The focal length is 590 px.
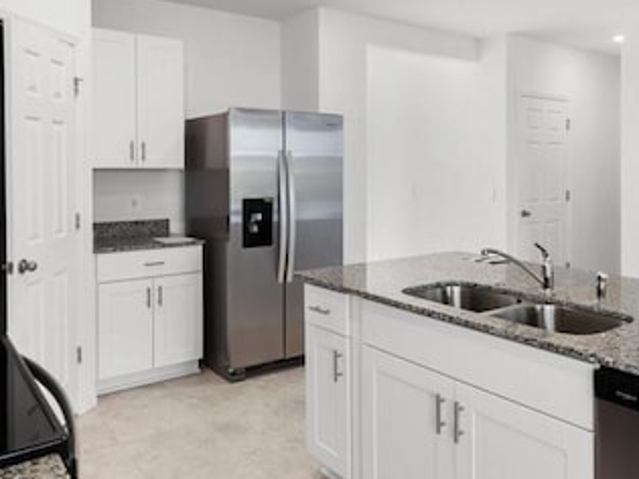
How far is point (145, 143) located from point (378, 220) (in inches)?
80.4

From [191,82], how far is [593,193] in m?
4.50

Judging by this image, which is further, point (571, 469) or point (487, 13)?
point (487, 13)

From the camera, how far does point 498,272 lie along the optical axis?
258 cm

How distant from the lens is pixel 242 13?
14.6ft

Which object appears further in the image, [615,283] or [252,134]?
[252,134]

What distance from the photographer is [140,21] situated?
160 inches

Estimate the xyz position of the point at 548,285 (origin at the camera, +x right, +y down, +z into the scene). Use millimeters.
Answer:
(837, 157, 2218)

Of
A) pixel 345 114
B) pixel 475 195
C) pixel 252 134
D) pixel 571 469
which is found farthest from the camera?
pixel 475 195

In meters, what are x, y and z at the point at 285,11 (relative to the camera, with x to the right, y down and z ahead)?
(-0.27, -1.78, 4.44)

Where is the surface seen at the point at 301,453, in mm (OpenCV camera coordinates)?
(-89, 999, 2964)

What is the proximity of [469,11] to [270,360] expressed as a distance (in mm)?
3039

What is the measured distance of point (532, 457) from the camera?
5.67 ft

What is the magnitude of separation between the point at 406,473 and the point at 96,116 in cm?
272

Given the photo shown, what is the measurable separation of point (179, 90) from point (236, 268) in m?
1.28

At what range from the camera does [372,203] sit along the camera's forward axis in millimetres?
4917

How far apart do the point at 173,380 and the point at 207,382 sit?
0.24 meters

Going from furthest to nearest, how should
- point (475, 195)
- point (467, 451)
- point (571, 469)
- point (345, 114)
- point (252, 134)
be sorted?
1. point (475, 195)
2. point (345, 114)
3. point (252, 134)
4. point (467, 451)
5. point (571, 469)

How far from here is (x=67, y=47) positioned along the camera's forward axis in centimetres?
296

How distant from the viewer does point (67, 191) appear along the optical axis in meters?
3.06

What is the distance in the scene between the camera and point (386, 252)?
509 centimetres

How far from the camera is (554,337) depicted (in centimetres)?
166

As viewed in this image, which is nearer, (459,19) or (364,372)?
(364,372)
